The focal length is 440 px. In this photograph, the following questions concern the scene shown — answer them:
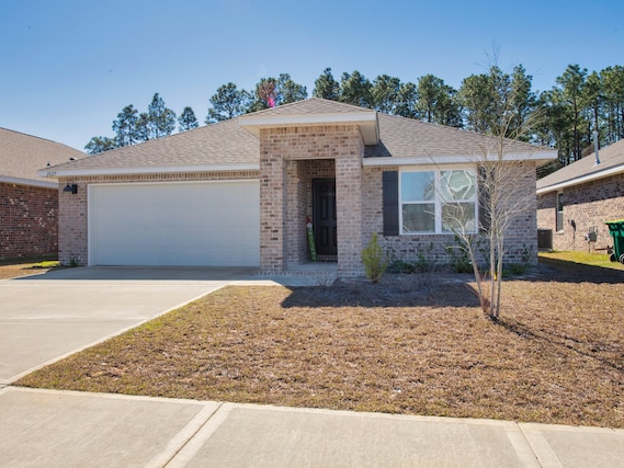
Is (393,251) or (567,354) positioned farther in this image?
(393,251)

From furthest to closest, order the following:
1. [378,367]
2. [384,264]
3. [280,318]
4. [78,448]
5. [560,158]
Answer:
[560,158], [384,264], [280,318], [378,367], [78,448]

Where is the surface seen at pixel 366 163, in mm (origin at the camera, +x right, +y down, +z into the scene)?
(1343, -1719, 10732)

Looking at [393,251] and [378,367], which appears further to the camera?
[393,251]

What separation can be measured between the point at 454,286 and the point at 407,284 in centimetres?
83

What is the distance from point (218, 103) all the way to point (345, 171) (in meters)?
41.0

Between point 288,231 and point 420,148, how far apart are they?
3951 mm

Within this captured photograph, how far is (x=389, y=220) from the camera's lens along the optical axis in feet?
35.9

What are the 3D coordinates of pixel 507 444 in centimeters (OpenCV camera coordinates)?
(122, 132, 275)

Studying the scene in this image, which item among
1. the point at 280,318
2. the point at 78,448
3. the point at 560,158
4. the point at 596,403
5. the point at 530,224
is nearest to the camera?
the point at 78,448

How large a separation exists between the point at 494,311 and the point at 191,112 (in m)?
51.3

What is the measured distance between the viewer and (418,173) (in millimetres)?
10932

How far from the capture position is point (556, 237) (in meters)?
20.0

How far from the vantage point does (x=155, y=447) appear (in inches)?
109

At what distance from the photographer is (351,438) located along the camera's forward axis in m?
2.85

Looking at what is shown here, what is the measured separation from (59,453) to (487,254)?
979cm

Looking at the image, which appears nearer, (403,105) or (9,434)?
(9,434)

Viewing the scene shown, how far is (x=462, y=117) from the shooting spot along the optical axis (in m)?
35.7

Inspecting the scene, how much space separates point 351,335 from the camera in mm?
4904

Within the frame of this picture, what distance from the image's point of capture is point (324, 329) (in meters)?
5.18

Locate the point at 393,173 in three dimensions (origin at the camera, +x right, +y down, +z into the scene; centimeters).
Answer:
(202, -150, 1091)

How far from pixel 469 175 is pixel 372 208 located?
98.0 inches

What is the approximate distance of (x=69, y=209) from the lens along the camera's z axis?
1290 centimetres
